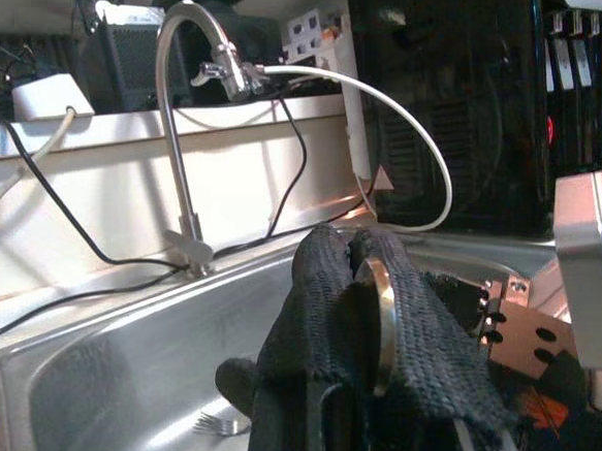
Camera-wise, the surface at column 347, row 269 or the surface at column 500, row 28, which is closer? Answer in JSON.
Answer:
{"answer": "surface at column 347, row 269"}
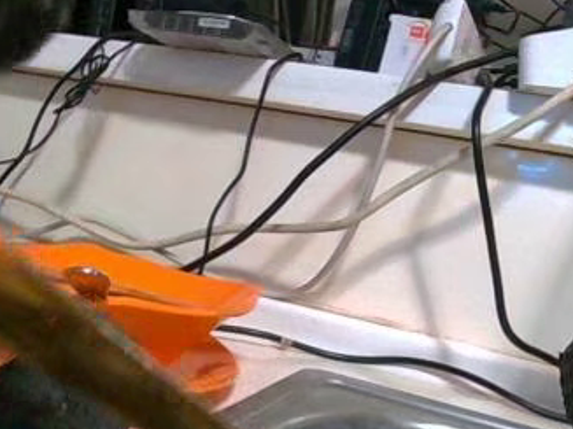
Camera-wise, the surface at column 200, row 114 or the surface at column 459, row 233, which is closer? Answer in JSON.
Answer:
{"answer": "surface at column 459, row 233"}
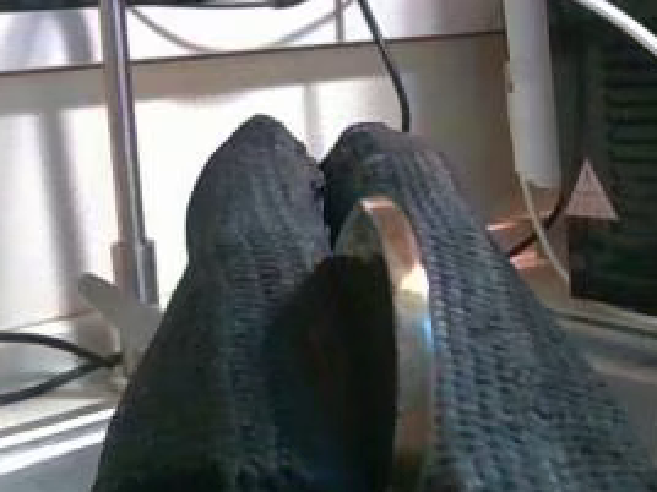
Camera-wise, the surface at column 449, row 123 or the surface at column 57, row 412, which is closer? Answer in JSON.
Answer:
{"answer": "surface at column 57, row 412"}
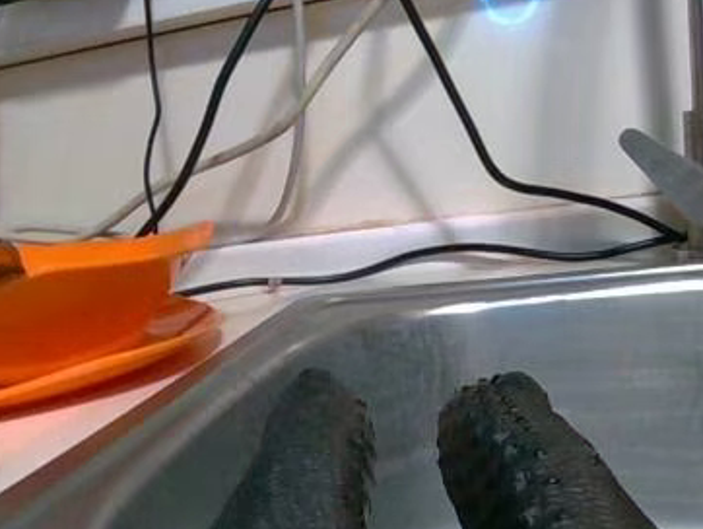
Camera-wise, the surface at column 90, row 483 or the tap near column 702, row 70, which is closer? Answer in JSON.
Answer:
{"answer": "surface at column 90, row 483"}
